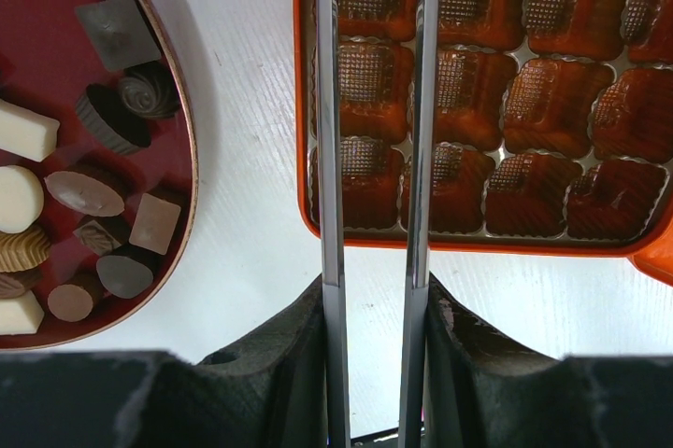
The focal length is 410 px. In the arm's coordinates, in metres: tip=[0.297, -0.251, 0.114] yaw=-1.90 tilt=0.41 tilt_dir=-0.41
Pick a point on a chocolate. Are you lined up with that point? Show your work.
Chocolate: pixel (84, 193)
Where the gripper would land: (373, 213)
Error right in the picture ~ -0.154 m
Error up in the picture ~ 0.003 m
Picture right, in the arm's axes = (cos(yaw), sin(yaw)) = (cos(-1.90), sin(-1.90)) = (-0.323, -0.946)
Picture up, in the arm's axes = (-sin(yaw), cos(yaw)) = (0.946, -0.323)
Move = error right * picture right + error up * picture up = -0.154 * (-0.323, -0.946) + 0.003 * (0.946, -0.323) = (0.053, 0.145) m
New position = tip + move = (0.297, -0.251) + (0.053, 0.145) = (0.350, -0.106) m
Length of the move = sqrt(0.053**2 + 0.145**2) = 0.154 m
Lined up (within 0.02 m)? 0.154 >= 0.02, so no
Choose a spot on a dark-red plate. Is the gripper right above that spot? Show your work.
Dark-red plate: pixel (50, 65)
Where the gripper would land: (373, 213)
Error right in the picture ~ -0.157 m
Error up in the picture ~ 0.066 m
Picture right, in the arm's axes = (cos(yaw), sin(yaw)) = (cos(-1.90), sin(-1.90)) = (-0.323, -0.946)
Picture up, in the arm's axes = (-sin(yaw), cos(yaw)) = (0.946, -0.323)
Move = error right * picture right + error up * picture up = -0.157 * (-0.323, -0.946) + 0.066 * (0.946, -0.323) = (0.113, 0.127) m
New position = tip + move = (0.297, -0.251) + (0.113, 0.127) = (0.410, -0.124) m
Length of the move = sqrt(0.113**2 + 0.127**2) = 0.170 m
Lined up (within 0.02 m)? 0.170 >= 0.02, so no
